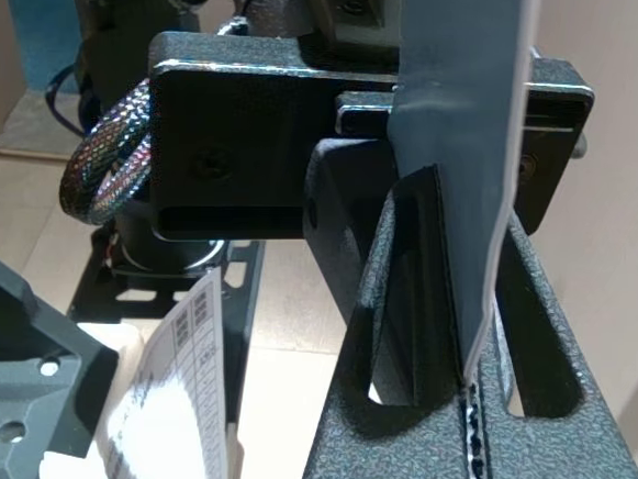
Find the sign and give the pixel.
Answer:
[471,32]

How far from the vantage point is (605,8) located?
20.44 inches

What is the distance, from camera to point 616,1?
0.497 meters

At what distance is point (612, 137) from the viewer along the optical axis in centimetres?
49.1

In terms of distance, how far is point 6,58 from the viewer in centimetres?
167.4

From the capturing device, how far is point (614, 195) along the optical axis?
0.482 meters
